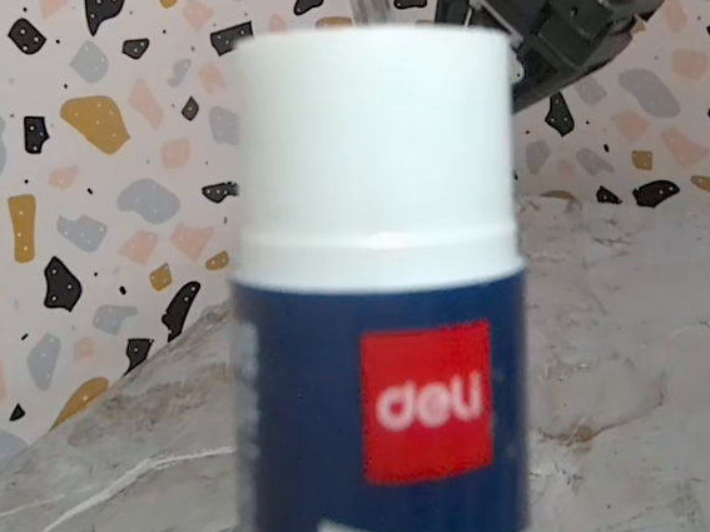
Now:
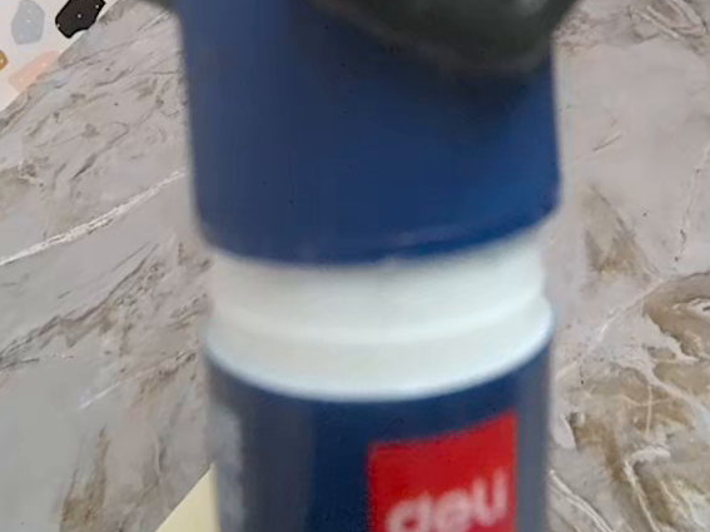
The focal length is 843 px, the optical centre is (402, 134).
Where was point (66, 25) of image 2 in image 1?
hidden
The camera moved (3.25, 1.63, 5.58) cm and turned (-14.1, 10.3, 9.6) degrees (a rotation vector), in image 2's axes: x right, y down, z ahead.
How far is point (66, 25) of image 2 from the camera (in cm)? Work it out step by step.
In image 1: hidden, so can't triangulate
Depth ≈ 76.8 cm
